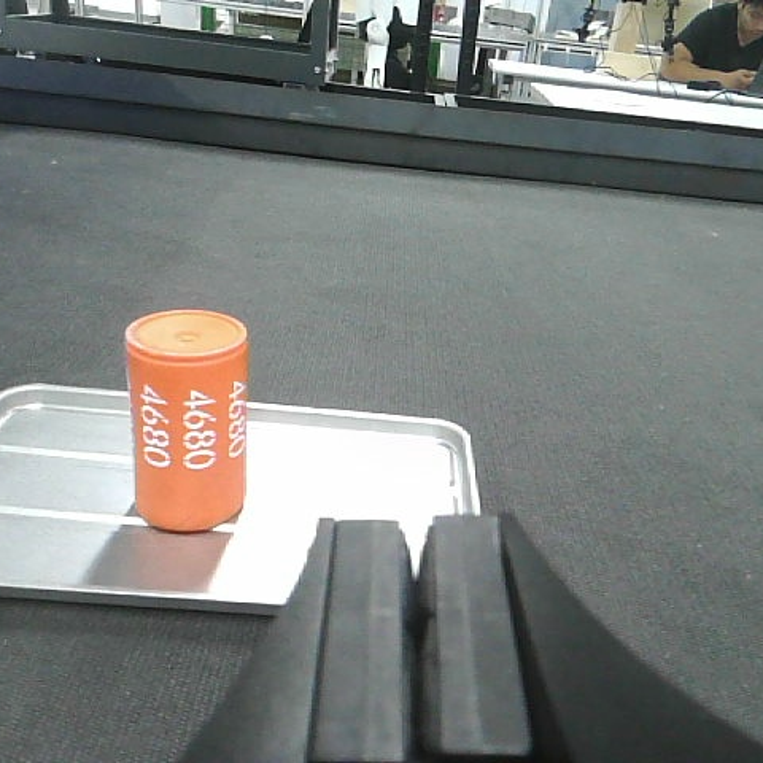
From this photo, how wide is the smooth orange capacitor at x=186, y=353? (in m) 0.042 m.
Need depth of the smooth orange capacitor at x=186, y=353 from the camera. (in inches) 11.6 in.
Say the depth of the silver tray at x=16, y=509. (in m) 0.322 m.
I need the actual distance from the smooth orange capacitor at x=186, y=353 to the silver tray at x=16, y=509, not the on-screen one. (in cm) 10.3 cm.
